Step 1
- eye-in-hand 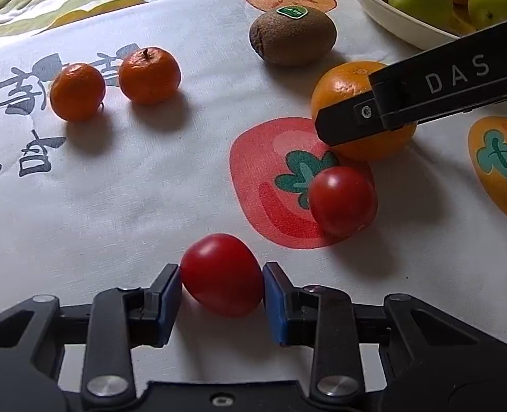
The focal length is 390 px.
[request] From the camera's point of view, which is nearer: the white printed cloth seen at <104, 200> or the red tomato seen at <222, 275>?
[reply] The red tomato
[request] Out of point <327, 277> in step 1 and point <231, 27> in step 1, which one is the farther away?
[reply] Point <231, 27> in step 1
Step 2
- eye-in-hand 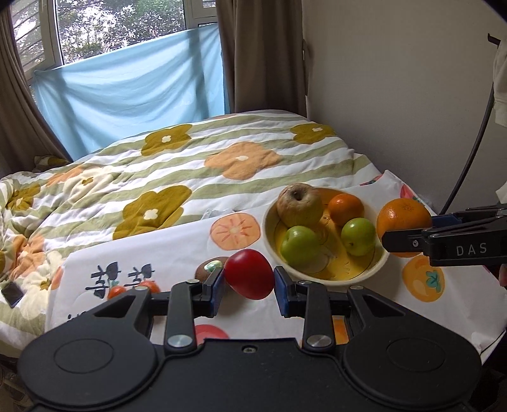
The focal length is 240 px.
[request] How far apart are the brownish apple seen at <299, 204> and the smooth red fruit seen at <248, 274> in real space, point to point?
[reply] About 21.7 centimetres
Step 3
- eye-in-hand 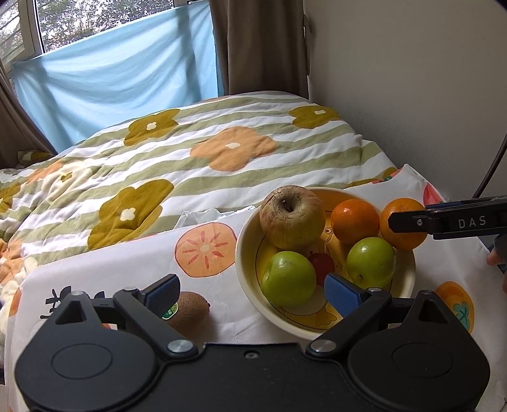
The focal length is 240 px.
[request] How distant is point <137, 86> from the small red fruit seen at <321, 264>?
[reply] About 147.4 centimetres
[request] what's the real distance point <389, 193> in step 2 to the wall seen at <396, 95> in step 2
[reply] About 63.8 centimetres
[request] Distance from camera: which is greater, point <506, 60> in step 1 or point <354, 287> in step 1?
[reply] Point <354, 287> in step 1
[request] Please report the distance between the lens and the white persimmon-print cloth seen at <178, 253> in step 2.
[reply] About 36.4 centimetres
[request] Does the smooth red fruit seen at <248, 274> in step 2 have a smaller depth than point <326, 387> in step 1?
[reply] Nope
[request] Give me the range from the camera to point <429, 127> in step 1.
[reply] About 23.0 centimetres
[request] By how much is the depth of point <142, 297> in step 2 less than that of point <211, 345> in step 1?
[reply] 6.8 centimetres
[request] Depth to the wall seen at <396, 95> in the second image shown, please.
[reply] About 73.7 centimetres
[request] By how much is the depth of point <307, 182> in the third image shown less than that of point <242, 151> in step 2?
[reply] 30.5 centimetres
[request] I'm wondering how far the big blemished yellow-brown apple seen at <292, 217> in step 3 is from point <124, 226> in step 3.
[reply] About 54.0 centimetres
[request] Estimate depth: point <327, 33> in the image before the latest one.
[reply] About 92.9 centimetres
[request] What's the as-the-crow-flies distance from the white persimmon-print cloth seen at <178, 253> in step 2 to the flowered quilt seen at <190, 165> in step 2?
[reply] About 62.7 centimetres
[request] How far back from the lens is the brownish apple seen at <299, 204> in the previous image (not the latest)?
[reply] About 33.4 centimetres
